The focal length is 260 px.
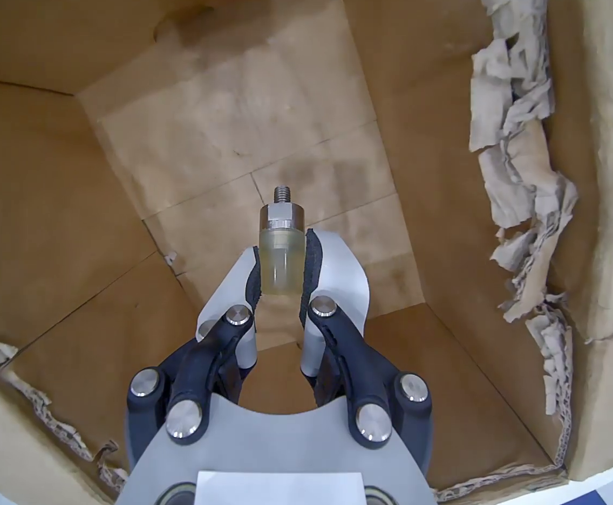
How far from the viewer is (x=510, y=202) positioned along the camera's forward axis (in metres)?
0.09

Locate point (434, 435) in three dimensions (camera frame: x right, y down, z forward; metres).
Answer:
(0.074, 0.108, 0.154)

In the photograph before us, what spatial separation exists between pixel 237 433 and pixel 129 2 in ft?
0.67

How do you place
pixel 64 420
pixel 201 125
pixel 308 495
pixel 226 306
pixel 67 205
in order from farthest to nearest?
pixel 201 125
pixel 67 205
pixel 64 420
pixel 226 306
pixel 308 495

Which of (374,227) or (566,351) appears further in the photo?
(374,227)

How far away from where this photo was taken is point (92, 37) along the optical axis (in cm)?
13.3

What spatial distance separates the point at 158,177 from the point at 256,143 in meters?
0.09

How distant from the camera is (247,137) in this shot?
0.20 m

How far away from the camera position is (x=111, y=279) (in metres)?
0.17

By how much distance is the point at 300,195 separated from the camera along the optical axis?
0.719ft

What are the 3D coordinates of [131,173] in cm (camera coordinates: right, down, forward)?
(-14.9, -6.6, 20.7)

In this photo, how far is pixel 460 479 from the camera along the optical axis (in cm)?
13.2

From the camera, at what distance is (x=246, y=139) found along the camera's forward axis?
0.658 ft

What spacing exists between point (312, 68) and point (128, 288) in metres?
0.21

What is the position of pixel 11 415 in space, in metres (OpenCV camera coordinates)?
(-0.133, 0.074, 0.101)

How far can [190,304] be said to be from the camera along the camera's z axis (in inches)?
9.73

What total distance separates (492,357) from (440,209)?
9.1cm

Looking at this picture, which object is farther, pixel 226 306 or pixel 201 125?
pixel 201 125

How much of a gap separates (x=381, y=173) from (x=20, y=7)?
228mm

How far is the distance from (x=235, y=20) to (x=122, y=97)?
10.3cm

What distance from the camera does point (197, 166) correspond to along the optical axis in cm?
20.7

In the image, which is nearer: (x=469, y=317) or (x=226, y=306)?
(x=226, y=306)

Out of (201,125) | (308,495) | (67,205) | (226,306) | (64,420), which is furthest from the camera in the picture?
(201,125)
